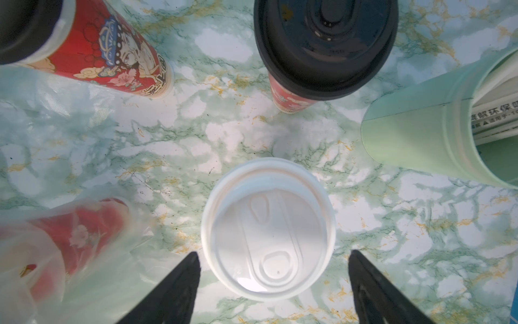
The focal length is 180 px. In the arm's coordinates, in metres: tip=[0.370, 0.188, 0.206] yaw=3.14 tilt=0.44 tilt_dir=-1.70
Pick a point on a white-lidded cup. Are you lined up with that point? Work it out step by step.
White-lidded cup: at (286, 261)
Going straight down, the gripper lands at: (263, 189)
Offset right in the picture ≈ 0.013 m
Offset up in the picture ≈ -0.013 m
Picture right, in the arm's axes = (cos(yaw), sin(yaw)) = (cos(3.14), sin(3.14)) = (-1.000, 0.002)
Picture up, in the arm's axes = (-sin(yaw), cos(yaw)) = (-0.002, -1.000)
Move = offset right × picture right + offset up × picture up = 0.013 × (-1.000, 0.002) + (-0.013) × (-0.002, -1.000) = (-0.013, 0.013) m
Target = tip + move = (0.370, 0.188) + (-0.013, 0.013) = (0.357, 0.201) m
Distance to move = √((-0.013)² + 0.013²) = 0.018 m
Lined up (within 0.02 m)? 0.018 < 0.02, so yes
